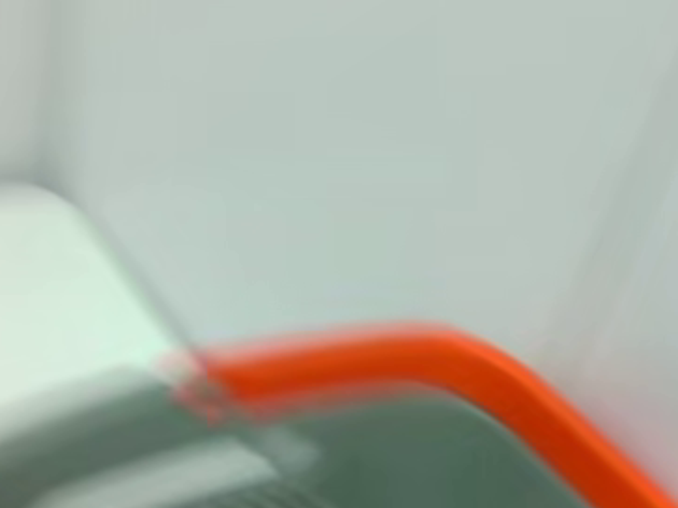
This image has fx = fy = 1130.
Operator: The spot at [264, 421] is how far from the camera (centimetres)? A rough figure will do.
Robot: approximately 42 centimetres
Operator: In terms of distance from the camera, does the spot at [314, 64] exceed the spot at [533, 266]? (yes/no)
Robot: yes
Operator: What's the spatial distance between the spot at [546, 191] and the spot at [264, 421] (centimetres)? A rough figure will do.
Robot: approximately 14 centimetres
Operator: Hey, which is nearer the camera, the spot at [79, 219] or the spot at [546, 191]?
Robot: the spot at [546, 191]
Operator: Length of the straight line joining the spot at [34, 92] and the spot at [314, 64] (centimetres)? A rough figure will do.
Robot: approximately 25 centimetres
